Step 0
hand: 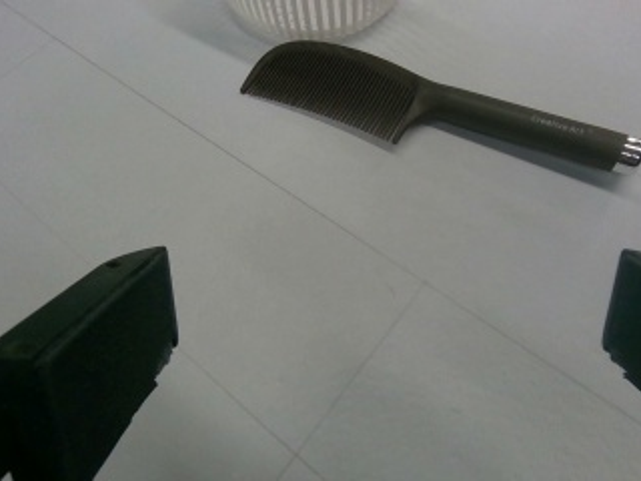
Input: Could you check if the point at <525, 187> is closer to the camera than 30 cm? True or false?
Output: true
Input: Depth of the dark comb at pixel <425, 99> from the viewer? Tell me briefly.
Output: Around 23.3 cm.
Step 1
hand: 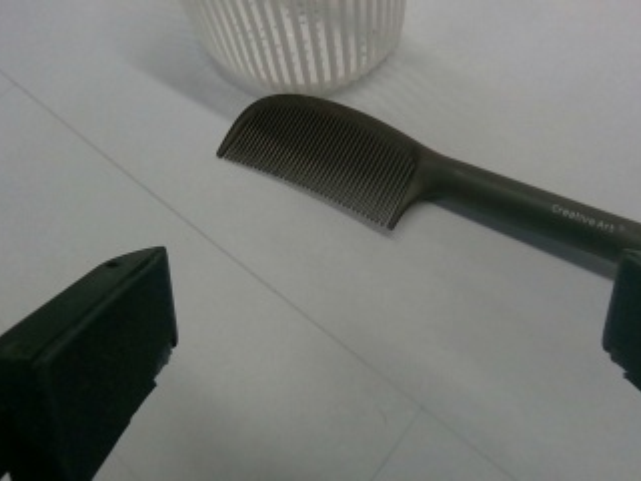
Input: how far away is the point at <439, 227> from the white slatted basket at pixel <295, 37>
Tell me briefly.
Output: Somewhere around 11.1 cm.
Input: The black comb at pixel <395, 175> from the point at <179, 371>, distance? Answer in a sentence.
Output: The distance is about 13.2 cm.
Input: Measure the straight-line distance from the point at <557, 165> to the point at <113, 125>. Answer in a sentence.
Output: That's roughly 24.2 cm.
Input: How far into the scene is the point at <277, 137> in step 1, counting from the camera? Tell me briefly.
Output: Estimated at 23.3 cm.
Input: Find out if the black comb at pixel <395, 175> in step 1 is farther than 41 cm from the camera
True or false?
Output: false
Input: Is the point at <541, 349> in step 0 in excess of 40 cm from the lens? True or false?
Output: false
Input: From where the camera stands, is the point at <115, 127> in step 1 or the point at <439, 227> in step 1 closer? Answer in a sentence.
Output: The point at <439, 227> in step 1 is closest.
